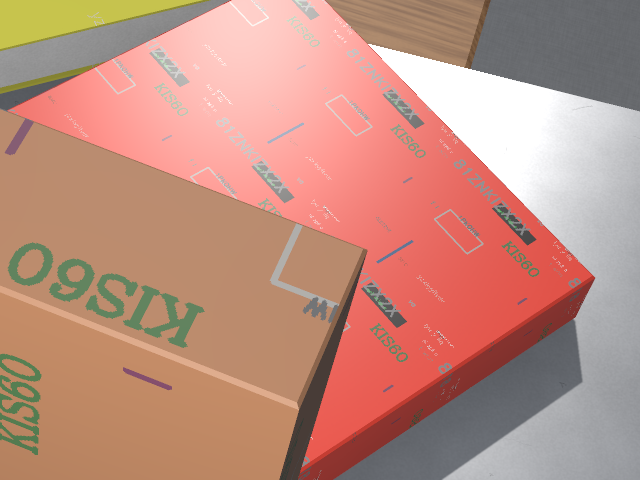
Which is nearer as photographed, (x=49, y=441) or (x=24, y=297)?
(x=24, y=297)

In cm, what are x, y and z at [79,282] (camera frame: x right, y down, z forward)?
(-4.2, 0.7, 31.2)

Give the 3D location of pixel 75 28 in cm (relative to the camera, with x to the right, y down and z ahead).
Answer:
(-7.4, -6.4, 53.6)

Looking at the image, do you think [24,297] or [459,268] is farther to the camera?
[459,268]

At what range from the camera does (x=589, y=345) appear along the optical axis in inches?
20.62

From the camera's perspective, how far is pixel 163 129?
51.6cm

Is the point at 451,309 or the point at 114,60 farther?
the point at 114,60

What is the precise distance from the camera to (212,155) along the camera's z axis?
0.514m

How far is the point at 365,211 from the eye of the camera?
511 mm

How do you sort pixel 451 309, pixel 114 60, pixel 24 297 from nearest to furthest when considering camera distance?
pixel 24 297, pixel 451 309, pixel 114 60

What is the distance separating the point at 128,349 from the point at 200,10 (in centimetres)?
26.3

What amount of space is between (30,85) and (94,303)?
25.0 centimetres

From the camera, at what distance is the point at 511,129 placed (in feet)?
1.859

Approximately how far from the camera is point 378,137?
527 mm

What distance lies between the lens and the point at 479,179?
1.718ft

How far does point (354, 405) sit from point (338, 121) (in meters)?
0.097

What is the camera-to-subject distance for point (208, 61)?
21.01 inches

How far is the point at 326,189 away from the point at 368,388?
0.218 feet

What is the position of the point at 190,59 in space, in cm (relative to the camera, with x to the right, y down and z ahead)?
(-3.9, -5.4, 53.3)

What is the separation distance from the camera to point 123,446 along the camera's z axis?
0.337m

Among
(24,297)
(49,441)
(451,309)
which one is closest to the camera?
(24,297)

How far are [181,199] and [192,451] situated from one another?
0.047 meters

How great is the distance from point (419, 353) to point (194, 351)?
185 mm
